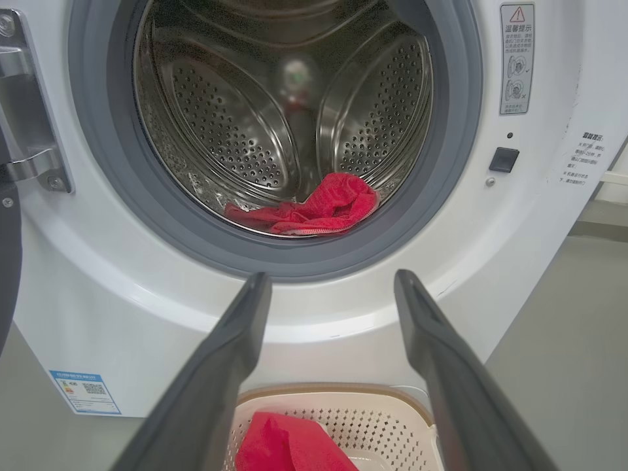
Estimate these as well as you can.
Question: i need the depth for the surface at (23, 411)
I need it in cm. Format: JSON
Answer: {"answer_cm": 47.3}

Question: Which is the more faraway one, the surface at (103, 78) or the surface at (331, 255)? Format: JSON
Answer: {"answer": "surface at (331, 255)"}

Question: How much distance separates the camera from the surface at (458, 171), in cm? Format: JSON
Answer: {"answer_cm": 29.9}

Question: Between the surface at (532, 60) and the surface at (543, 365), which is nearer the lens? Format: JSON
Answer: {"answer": "surface at (532, 60)"}

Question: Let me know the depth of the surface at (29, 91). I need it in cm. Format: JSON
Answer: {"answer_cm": 24.7}

